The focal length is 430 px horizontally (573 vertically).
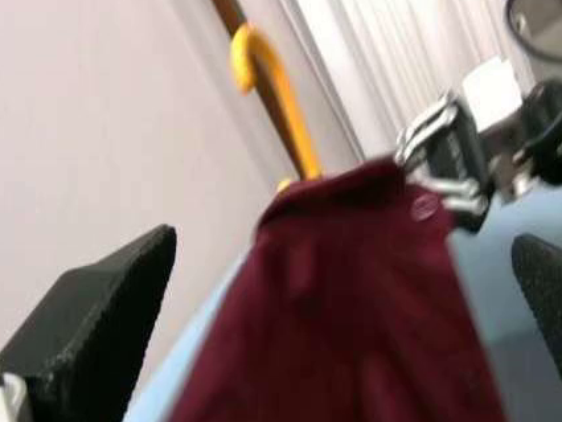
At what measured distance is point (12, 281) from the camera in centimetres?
60.4

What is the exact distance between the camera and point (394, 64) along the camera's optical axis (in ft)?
4.017

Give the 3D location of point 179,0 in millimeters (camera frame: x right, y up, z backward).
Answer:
(-217, 337, -958)

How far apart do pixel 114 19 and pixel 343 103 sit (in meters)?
0.713

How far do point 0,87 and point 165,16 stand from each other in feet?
1.160

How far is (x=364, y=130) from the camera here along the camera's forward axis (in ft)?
4.423

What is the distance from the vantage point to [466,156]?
342 millimetres

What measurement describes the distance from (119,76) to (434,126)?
62.5cm

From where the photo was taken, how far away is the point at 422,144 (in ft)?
1.190

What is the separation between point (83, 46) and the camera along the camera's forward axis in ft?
2.521

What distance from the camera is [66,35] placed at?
2.470ft

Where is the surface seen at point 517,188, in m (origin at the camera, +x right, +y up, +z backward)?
(0.191, 0.014, -0.336)

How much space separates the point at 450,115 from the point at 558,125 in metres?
0.081

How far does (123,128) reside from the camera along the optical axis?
0.783m

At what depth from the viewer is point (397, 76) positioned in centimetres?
123.5

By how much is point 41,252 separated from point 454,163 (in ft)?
1.882

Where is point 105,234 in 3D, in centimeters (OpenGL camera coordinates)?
(-28.4, -3.0, -71.2)

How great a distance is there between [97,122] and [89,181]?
0.084m
